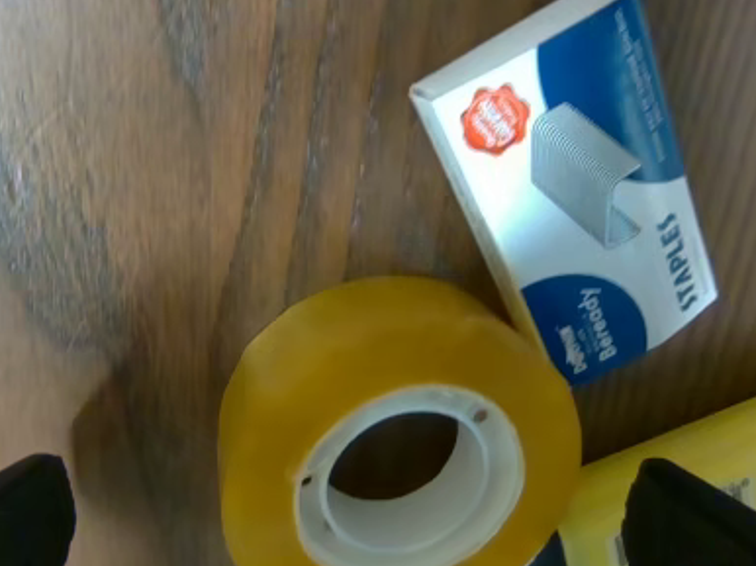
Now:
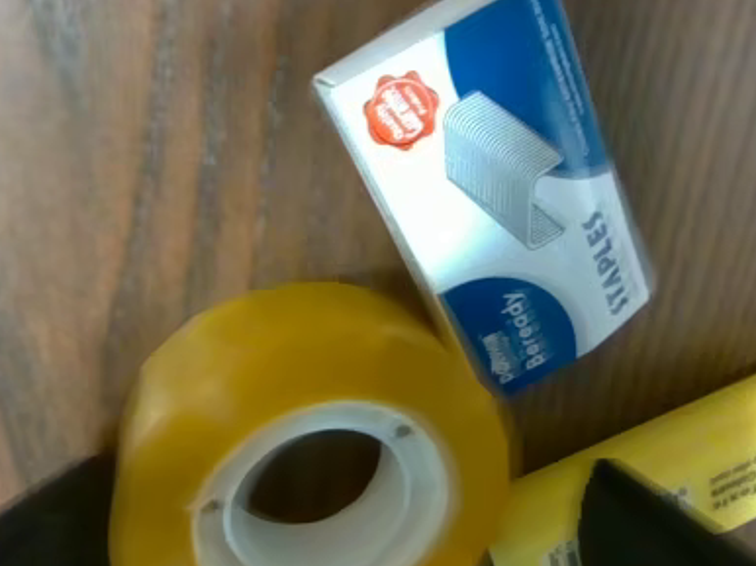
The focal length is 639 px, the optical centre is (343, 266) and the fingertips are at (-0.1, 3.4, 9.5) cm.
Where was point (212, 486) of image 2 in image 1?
[312, 461]
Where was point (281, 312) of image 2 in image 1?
[371, 303]
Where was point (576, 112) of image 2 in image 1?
[654, 122]
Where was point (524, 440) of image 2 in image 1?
[591, 429]
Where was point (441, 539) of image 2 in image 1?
[514, 518]
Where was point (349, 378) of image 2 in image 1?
[433, 365]
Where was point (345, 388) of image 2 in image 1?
[430, 374]
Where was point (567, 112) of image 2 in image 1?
[645, 122]
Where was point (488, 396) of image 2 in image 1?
[564, 384]
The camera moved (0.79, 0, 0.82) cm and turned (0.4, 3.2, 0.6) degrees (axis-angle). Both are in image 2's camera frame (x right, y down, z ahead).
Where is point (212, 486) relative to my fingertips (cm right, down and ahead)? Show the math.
Same point in image 1: (312, 461)
Lens distortion: small
Corrected for the turn = (312, 461) rotated by (-0.4, -3.2, -0.6) degrees = (278, 467)
Shift in x = 278 − 212 = 66 px
Pixels from centre = 278 − 343 = -65 px
Depth = (focal length × move right − pixels from centre × move ahead) ÷ shift = (639 × 0.79 − (-65) × 0.82) ÷ 66 = (504.81 − (-53.3)) ÷ 66 = 558.11 ÷ 66 = 8.5 cm
Right of the camera = (x − centre x) × depth ÷ focal length = (212 − 343) × 8.5 ÷ 639 = -1.7 cm
Down from the camera = (y − centre y) × depth ÷ focal length = (486 − 266) × 8.5 ÷ 639 = 2.9 cm
Offset = (right, down, depth) − fingertips = (-1.7, 2.9, 8.5) − (-0.1, 3.4, 9.5) = (-1.6, -0.5, -1.0) cm
Would the fingertips close on that exact spot? yes
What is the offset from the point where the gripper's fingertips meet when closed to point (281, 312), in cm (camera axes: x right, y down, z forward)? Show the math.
Same point in image 1: (371, 303)
Lens distortion: small
Corrected for the turn = (371, 303) rotated by (-0.4, -3.2, -0.6) degrees = (336, 307)
Shift in x = 336 − 281 = 55 px
Pixels from centre = 336 − 343 = -7 px
Depth = (focal length × move right − pixels from centre × move ahead) ÷ shift = (639 × 0.79 − (-7) × 0.82) ÷ 55 = (504.81 − (-5.74)) ÷ 55 = 510.55 ÷ 55 = 9.3 cm
Right of the camera = (x − centre x) × depth ÷ focal length = (281 − 343) × 9.3 ÷ 639 = -0.9 cm
Down from the camera = (y − centre y) × depth ÷ focal length = (312 − 266) × 9.3 ÷ 639 = 0.7 cm
Offset = (right, down, depth) − fingertips = (-0.9, 0.7, 9.3) − (-0.1, 3.4, 9.5) = (-0.8, -2.7, -0.2) cm
Would the fingertips close on that exact spot? no
